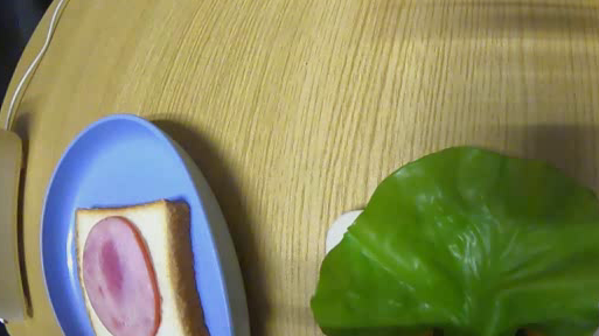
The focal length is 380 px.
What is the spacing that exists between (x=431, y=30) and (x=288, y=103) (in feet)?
0.284

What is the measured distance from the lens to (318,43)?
0.210m

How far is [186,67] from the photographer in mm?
257

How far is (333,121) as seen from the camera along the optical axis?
0.633ft

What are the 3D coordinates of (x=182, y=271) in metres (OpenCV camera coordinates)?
(-0.068, 0.058, 0.194)

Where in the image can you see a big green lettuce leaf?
(473, 249)

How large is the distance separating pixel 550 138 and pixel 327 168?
0.107 m

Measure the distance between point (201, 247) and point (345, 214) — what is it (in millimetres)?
83

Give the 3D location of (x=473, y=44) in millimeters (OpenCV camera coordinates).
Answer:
(81, -72, 168)

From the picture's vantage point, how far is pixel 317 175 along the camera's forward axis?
19.0 cm

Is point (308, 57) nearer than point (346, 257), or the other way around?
point (346, 257)

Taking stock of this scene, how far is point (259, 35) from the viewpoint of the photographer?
232 millimetres

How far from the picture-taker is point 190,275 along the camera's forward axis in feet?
0.648

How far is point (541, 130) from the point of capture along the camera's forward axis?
14.4 centimetres

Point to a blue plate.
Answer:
(129, 169)

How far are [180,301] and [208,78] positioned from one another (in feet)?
0.490

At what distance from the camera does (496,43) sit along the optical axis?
0.163 m

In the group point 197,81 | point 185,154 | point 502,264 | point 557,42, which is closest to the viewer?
point 502,264

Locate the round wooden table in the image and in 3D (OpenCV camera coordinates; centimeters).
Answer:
(473,50), at (8.1, -6.8, 16.8)
